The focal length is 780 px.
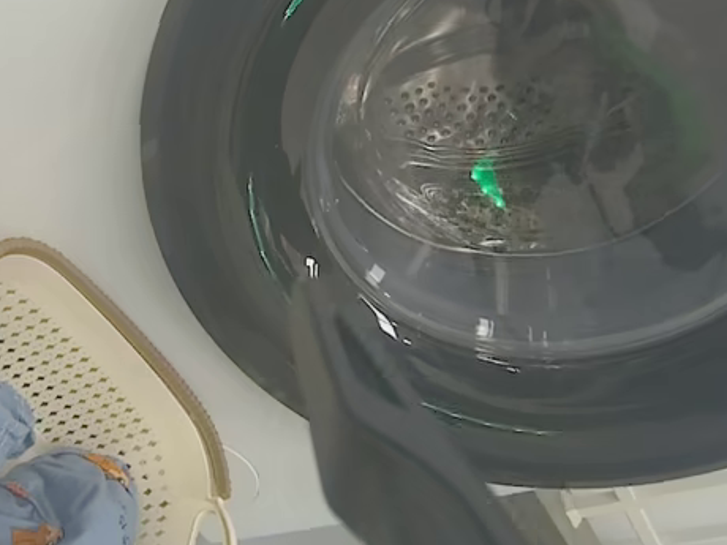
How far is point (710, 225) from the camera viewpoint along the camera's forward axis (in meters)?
0.550

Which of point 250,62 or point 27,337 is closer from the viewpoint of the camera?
point 250,62

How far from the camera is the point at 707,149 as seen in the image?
1.709ft

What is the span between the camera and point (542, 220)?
1.868 ft

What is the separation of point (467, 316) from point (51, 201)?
29.6 centimetres

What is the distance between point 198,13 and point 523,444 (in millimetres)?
365

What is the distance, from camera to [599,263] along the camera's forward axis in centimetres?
57.8

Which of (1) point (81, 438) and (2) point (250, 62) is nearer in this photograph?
(2) point (250, 62)

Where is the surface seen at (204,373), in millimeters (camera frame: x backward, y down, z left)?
(-619, 81, 123)

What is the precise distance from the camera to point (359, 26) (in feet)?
1.432

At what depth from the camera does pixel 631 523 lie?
205.4cm

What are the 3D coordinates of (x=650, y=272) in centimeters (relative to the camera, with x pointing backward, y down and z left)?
(-57.0, -0.2, -17.8)

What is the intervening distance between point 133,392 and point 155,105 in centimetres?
27.4

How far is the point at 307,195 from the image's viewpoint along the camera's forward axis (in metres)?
0.504

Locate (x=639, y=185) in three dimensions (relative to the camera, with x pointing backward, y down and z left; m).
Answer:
(-0.548, -0.056, -0.168)

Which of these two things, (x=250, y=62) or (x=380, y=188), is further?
(x=380, y=188)

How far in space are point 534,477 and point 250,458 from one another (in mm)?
227

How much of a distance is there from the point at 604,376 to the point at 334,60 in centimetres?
27.9

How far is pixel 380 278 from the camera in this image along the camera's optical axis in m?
0.562

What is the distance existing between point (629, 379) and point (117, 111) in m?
0.370

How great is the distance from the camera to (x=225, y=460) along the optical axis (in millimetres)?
624
